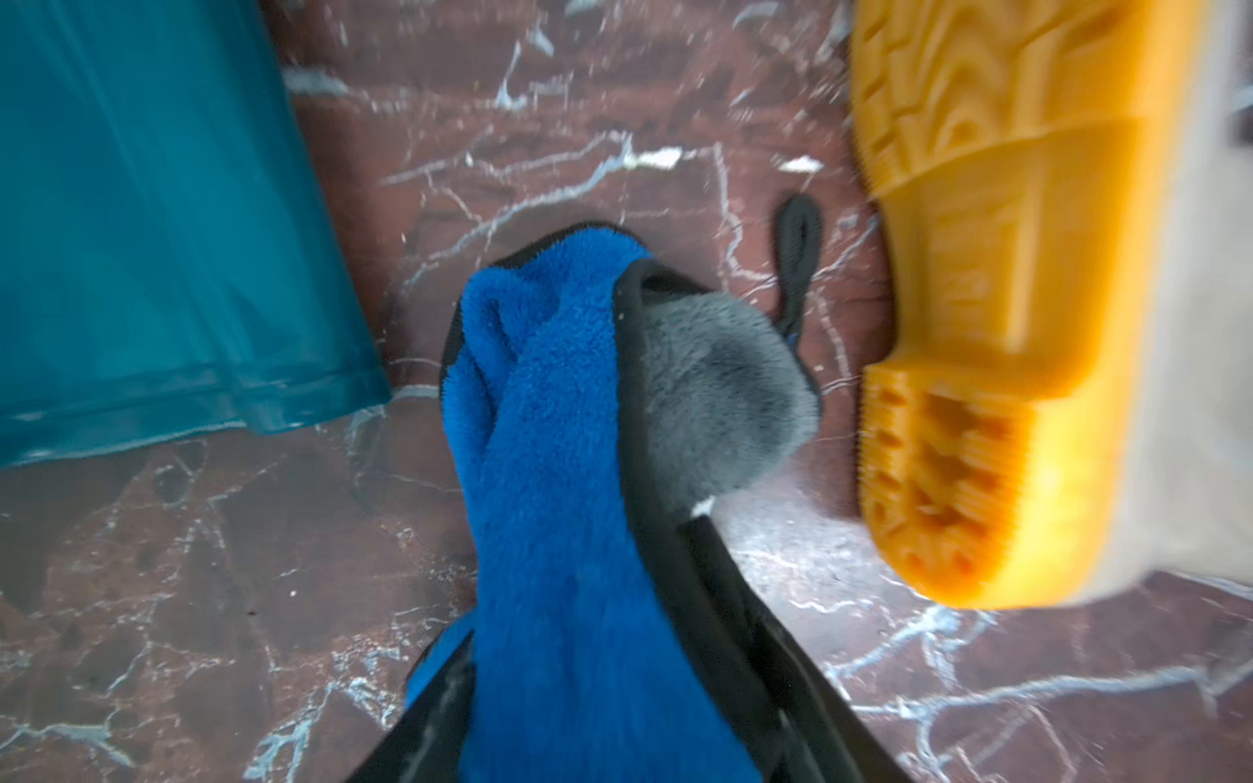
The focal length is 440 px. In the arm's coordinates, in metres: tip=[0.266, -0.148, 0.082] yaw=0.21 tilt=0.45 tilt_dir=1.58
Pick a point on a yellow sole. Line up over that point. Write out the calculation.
Yellow sole: pixel (1015, 102)
Going straight down, the gripper lands at: (606, 528)
Offset right in the image ~ 0.097 m
Offset up in the image ~ 0.115 m
Image right, in the arm's axes = (cos(yaw), sin(yaw)) = (cos(0.21), sin(0.21)) = (0.978, 0.208)
Image up, in the arm's axes = (-sin(yaw), cos(yaw)) = (-0.208, 0.978)
Move = offset right * image right + offset up * image up = 0.097 * (0.978, 0.208) + 0.115 * (-0.208, 0.978) = (0.071, 0.133) m
Goal = tip + move = (0.266, -0.148) + (0.071, 0.133) = (0.337, -0.015) m
Distance to move = sqrt(0.071**2 + 0.133**2) = 0.151 m
Lined up before the move (within 0.02 m)? 0.151 >= 0.02, so no
